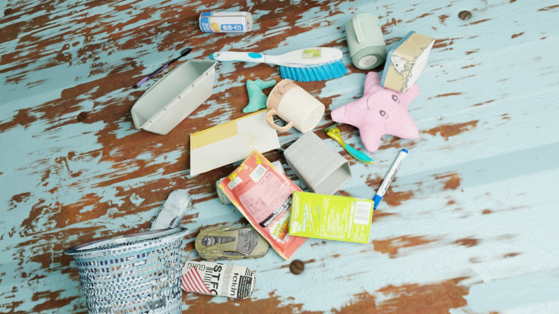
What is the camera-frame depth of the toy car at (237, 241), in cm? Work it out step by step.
Edges: (195, 247), (268, 242)
Physical size parallel to the image plane ≈ 15.2 cm
Size in pixels = √((268 - 195)² + (247 - 242)²) = 73 px
Focal length ≈ 440 px
Distance = focal length × physical size / size in pixels = 440 × 15.2 / 73 = 91.6 cm
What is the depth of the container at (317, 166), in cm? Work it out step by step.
Edges: (295, 141), (340, 188)
Physical size parallel to the image plane ≈ 13.5 cm
Size in pixels = √((340 - 295)² + (188 - 141)²) = 65 px
Distance = focal length × physical size / size in pixels = 440 × 13.5 / 65 = 91.4 cm
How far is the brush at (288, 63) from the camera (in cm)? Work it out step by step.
Edges: (209, 58), (342, 52)
Physical size parallel to the image plane ≈ 31.3 cm
Size in pixels = √((342 - 209)² + (58 - 52)²) = 133 px
Distance = focal length × physical size / size in pixels = 440 × 31.3 / 133 = 103.5 cm
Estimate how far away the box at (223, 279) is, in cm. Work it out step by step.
Edges: (182, 275), (255, 284)
Physical size parallel to the image plane ≈ 14.6 cm
Size in pixels = √((255 - 182)² + (284 - 275)²) = 74 px
Distance = focal length × physical size / size in pixels = 440 × 14.6 / 74 = 86.8 cm
